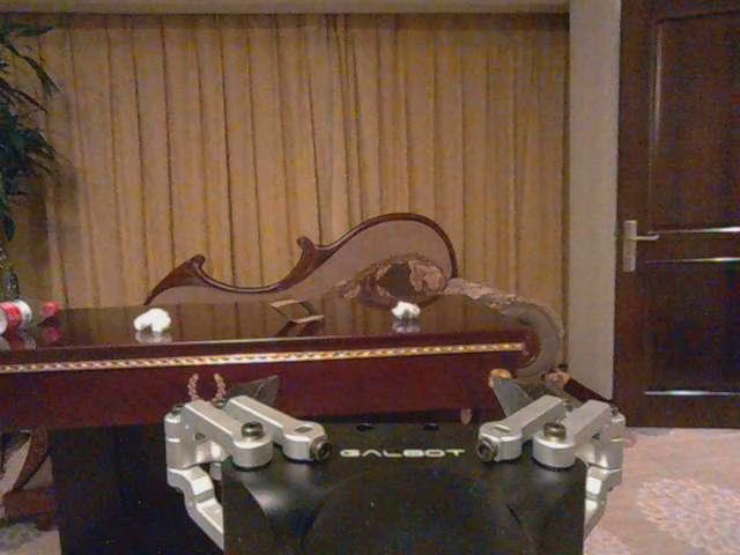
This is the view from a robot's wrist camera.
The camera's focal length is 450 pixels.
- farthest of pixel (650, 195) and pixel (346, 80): pixel (346, 80)
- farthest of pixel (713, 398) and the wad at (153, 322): pixel (713, 398)
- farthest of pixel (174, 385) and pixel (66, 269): pixel (66, 269)
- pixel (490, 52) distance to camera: 2.88 meters
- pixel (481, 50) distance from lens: 2.88 meters
